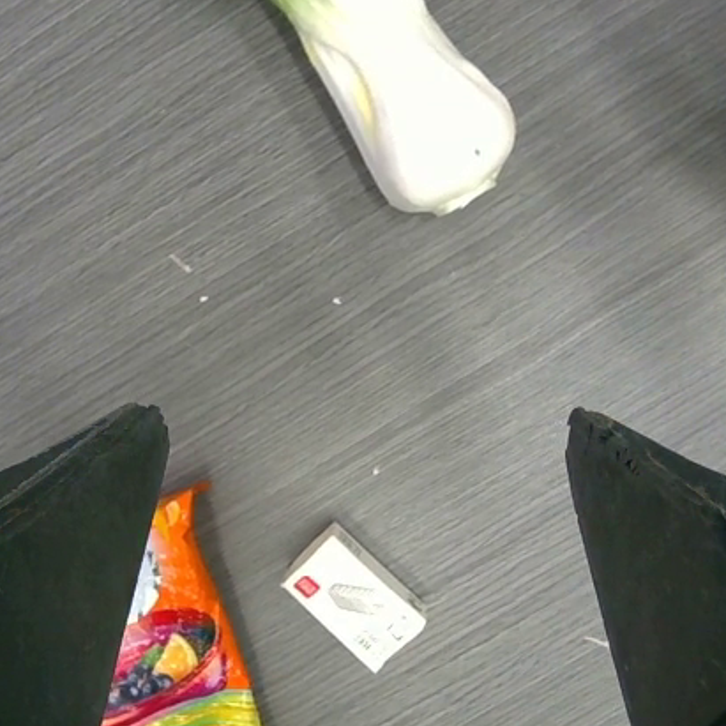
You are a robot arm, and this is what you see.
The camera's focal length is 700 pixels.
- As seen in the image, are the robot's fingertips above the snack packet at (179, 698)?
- Yes.
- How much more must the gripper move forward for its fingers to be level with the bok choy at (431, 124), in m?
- Approximately 0.121 metres.
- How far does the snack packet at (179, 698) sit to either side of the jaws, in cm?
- Roughly 7.6 centimetres to the left.
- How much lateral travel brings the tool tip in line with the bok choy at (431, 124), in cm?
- Maybe 2.2 centimetres to the right.
